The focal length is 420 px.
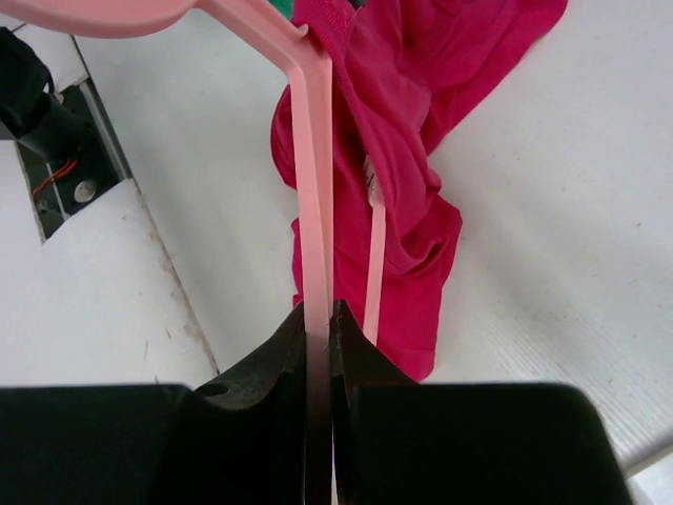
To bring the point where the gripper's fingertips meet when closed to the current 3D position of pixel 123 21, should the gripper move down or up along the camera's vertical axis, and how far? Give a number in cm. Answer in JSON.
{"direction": "up", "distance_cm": 7.9}

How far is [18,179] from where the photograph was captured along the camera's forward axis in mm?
521

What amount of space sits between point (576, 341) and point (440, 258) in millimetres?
116

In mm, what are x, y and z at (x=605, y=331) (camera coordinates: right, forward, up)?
(195, 300, -56)

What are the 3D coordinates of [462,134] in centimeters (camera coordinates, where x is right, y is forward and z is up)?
(11.5, 38.6, 11.3)

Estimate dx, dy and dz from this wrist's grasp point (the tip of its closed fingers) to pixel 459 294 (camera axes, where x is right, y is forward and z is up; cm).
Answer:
(10.2, 18.7, -1.2)

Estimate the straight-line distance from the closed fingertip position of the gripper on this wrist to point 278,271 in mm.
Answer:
239

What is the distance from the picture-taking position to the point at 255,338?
36.6 centimetres

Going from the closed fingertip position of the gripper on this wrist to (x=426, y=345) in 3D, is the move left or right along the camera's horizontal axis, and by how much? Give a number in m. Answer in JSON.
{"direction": "right", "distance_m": 0.073}

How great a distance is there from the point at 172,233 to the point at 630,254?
411mm

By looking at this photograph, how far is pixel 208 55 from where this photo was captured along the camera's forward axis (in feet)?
1.677

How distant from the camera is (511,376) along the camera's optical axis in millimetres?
306

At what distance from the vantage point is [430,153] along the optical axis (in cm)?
38.7

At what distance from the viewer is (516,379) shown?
0.999ft

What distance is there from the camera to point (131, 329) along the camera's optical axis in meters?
0.396

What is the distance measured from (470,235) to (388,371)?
11.28 inches

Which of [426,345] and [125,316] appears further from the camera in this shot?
[125,316]

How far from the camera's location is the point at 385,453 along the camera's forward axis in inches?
1.25

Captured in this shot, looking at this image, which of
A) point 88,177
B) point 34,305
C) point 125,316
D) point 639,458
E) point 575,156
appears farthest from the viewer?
point 88,177

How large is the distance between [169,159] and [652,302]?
47.2 cm

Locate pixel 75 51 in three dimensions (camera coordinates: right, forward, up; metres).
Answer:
(-0.374, 0.583, 0.290)

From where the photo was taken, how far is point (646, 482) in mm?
250

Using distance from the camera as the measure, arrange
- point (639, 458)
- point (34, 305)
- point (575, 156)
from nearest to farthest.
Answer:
point (639, 458) → point (575, 156) → point (34, 305)

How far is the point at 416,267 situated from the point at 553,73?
233mm

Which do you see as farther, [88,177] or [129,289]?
[88,177]

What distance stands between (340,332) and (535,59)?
0.399m

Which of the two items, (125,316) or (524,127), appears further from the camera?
(125,316)
